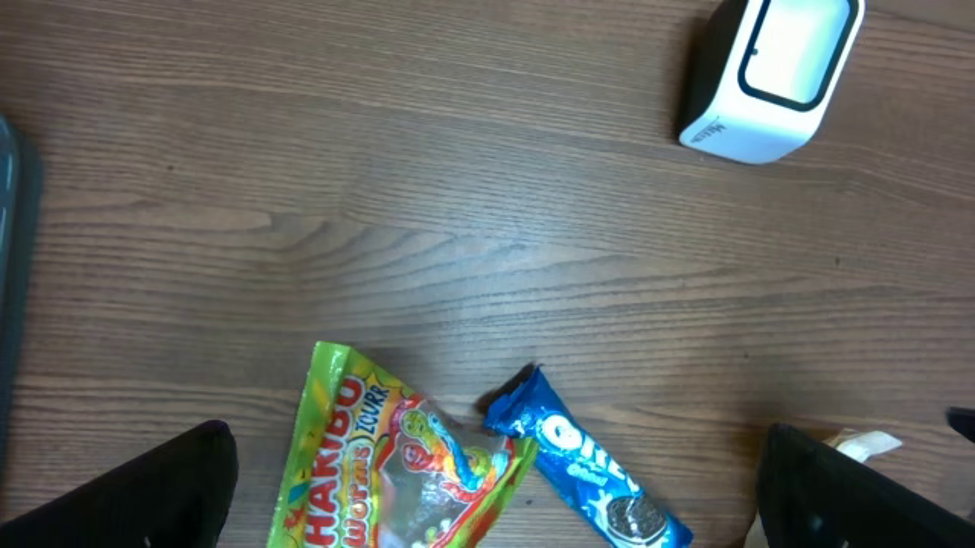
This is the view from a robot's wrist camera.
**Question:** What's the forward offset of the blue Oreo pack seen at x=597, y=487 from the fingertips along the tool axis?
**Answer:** The blue Oreo pack seen at x=597, y=487 is 7 inches ahead.

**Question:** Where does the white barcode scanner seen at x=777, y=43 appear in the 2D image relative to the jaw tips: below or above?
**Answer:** In the 2D image, the white barcode scanner seen at x=777, y=43 is above the jaw tips.

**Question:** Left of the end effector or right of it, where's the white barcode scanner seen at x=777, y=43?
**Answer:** Pretty sure it's right.

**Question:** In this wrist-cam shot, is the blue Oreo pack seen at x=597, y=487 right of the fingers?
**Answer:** Yes

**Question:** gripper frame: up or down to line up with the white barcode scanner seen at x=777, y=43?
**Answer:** To aim directly at the white barcode scanner seen at x=777, y=43, the end effector must shift, in its own frame, up.

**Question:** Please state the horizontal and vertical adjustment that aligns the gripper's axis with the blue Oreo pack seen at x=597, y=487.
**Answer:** The in-plane displacement from the gripper axis to the blue Oreo pack seen at x=597, y=487 amounts to 3 inches to the right and 9 inches down.

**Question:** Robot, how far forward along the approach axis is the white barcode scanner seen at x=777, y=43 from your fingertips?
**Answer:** Approx. 12 inches.

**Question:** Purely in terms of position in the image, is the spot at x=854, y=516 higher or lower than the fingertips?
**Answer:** In the image, the spot at x=854, y=516 appears lower than the fingertips.

